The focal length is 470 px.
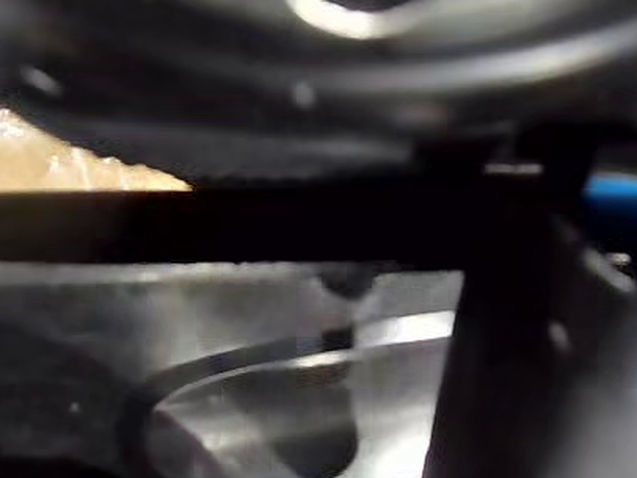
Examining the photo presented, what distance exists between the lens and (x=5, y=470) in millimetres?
87

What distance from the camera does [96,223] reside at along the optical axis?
0.256 ft

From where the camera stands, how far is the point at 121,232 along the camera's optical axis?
0.077 m

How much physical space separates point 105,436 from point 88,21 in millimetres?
70

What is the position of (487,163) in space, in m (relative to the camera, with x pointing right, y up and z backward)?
(0.022, 0.010, -0.060)

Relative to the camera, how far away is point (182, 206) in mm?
77

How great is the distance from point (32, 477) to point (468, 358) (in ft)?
0.270

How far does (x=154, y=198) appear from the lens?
0.078m

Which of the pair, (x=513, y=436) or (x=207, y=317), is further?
(x=207, y=317)

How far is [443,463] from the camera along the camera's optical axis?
2.37 inches

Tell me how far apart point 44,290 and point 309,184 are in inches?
1.73

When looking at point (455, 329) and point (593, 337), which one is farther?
point (455, 329)

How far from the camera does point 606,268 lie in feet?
0.136

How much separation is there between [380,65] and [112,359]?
0.065 m

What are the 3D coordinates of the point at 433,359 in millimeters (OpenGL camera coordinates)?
(21, -22, -82)

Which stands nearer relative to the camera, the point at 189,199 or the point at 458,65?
the point at 458,65

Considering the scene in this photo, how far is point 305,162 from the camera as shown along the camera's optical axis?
0.061 meters

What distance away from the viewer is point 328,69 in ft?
0.166

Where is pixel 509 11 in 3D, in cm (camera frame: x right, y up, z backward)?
(1.8, 2.2, -4.6)

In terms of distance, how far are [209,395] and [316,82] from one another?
6.1 cm

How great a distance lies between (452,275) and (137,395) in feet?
0.196
